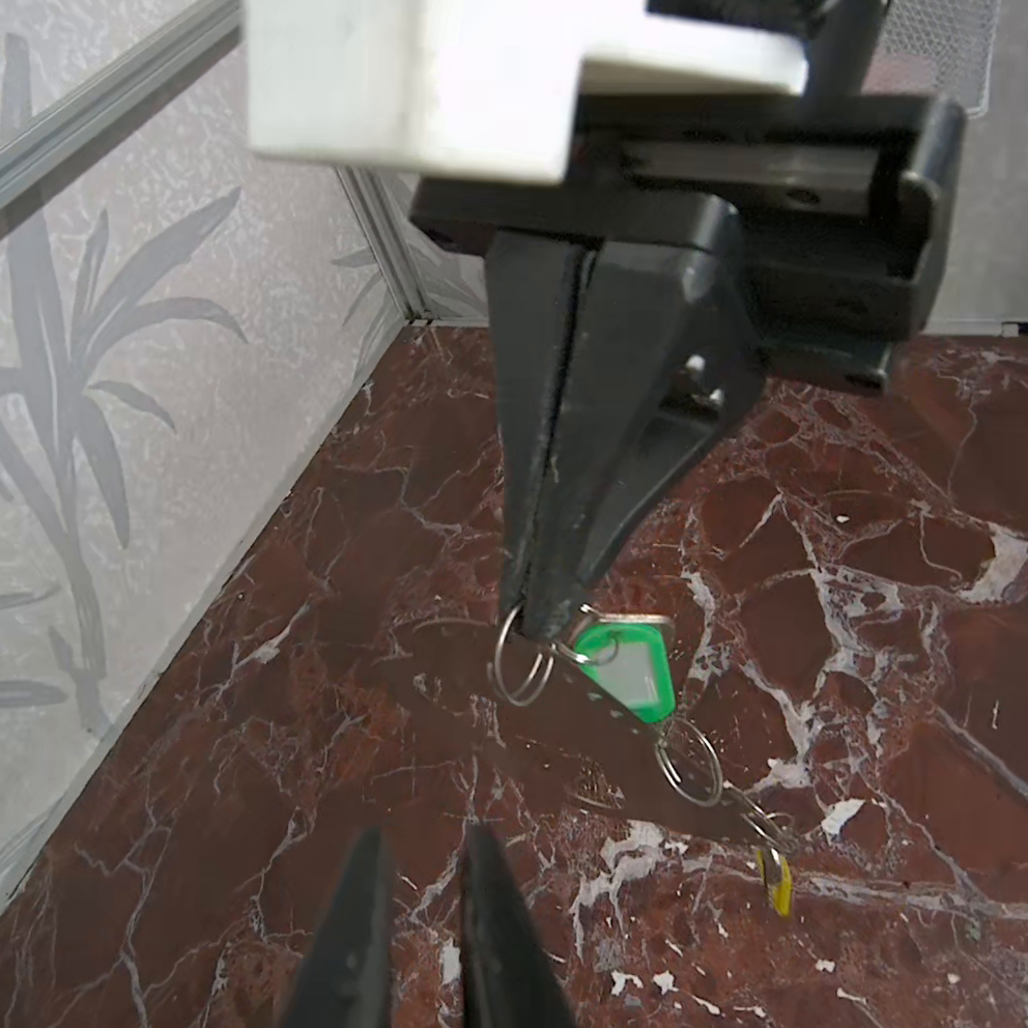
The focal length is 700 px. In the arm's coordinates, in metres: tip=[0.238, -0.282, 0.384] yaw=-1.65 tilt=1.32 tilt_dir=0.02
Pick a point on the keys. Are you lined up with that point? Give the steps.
Keys: pixel (752, 829)
Where the gripper would land if lowered vertically: below the image
Error right in the image ≈ 0.065 m
Error up in the image ≈ 0.136 m
Image right, in the arm's axes = (cos(yaw), sin(yaw)) = (cos(-1.65), sin(-1.65)) = (-0.079, -0.997)
Image up, in the arm's axes = (-sin(yaw), cos(yaw)) = (0.997, -0.079)
Move = error right × image right + error up × image up = 0.065 × (-0.079, -0.997) + 0.136 × (0.997, -0.079) = (0.130, -0.076) m
New position = tip + move = (0.238, -0.282) + (0.130, -0.076) = (0.368, -0.358) m
Distance to move = √(0.130² + (-0.076)²) = 0.151 m
Lined up (within 0.02 m)? 0.151 ≥ 0.02, so no
